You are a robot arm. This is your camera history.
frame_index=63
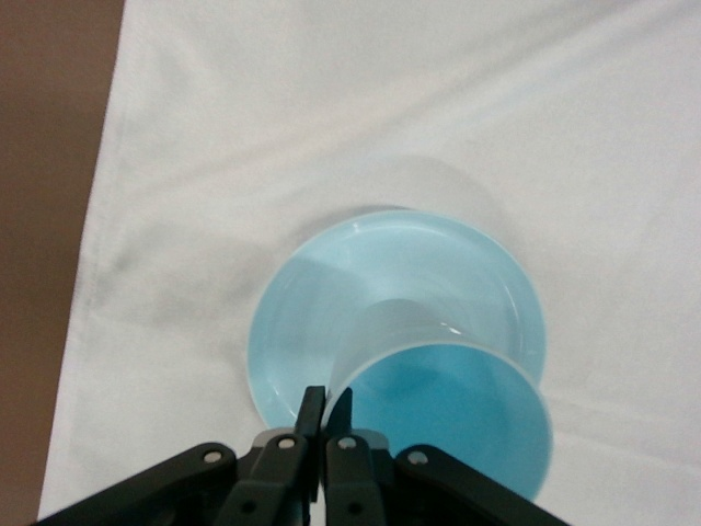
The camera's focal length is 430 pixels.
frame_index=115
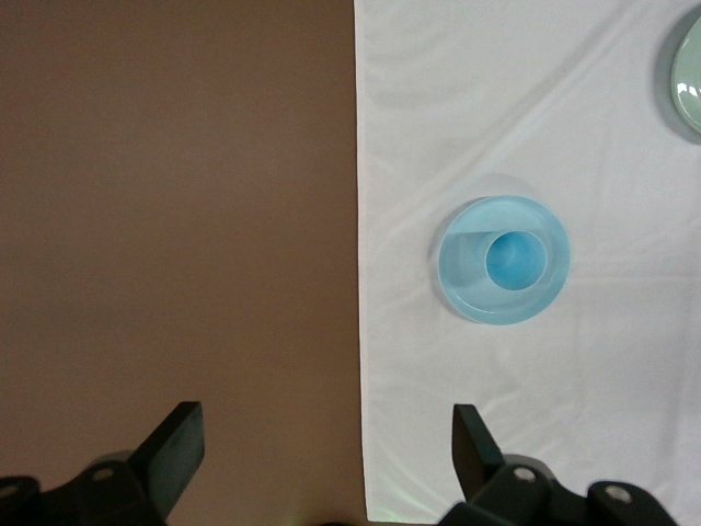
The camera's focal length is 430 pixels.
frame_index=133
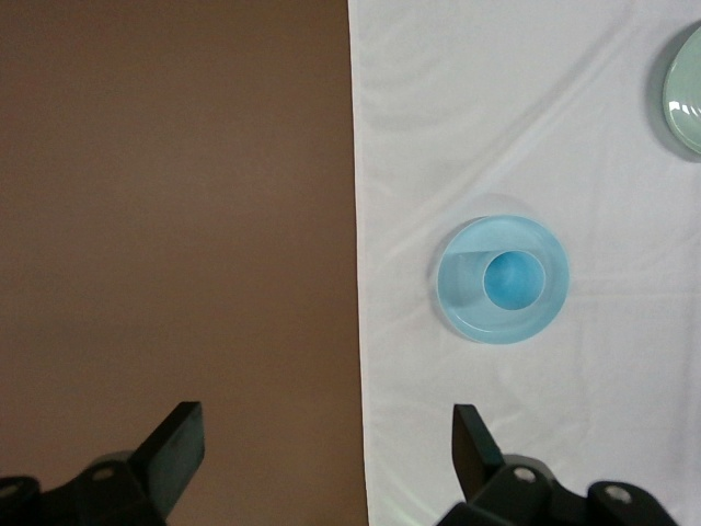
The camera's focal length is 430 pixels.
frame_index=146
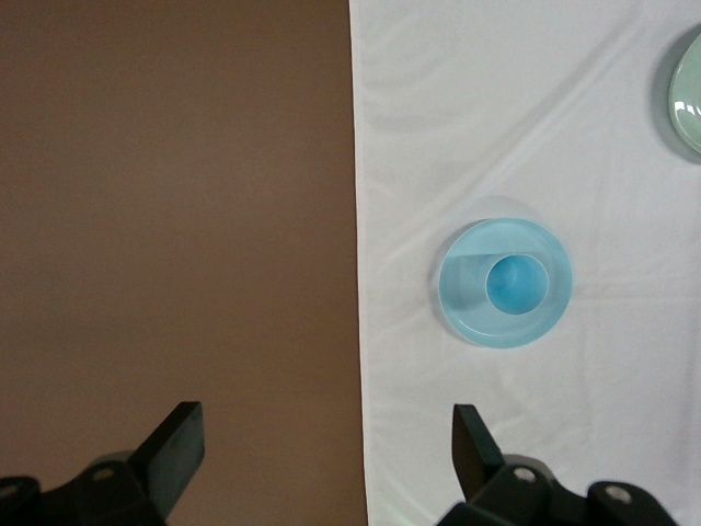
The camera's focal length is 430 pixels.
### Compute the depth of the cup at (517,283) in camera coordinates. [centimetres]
The cup at (517,283) has a depth from the camera of 58.3 centimetres.

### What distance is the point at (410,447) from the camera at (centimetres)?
The distance between the camera and the point at (410,447) comes out to 64.2 centimetres.

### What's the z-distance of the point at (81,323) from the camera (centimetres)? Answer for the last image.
The point at (81,323) sits 61.9 centimetres from the camera.

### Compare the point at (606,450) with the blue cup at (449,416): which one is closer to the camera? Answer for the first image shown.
Between the point at (606,450) and the blue cup at (449,416), the one that comes first in depth is the blue cup at (449,416).

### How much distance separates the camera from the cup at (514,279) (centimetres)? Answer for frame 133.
The cup at (514,279) appears at a camera distance of 59.1 centimetres.

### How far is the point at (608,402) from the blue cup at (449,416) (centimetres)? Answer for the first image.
The point at (608,402) and the blue cup at (449,416) are 16.1 centimetres apart.

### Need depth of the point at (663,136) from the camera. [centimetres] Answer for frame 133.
The point at (663,136) has a depth from the camera of 57.1 centimetres.

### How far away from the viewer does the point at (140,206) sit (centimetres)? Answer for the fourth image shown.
In camera coordinates, the point at (140,206) has a depth of 59.0 centimetres.

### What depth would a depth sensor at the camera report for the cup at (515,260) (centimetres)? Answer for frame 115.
The scene depth at the cup at (515,260) is 59.0 centimetres.

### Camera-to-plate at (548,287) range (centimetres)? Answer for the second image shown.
The distance between the lens and the plate at (548,287) is 60.3 centimetres.

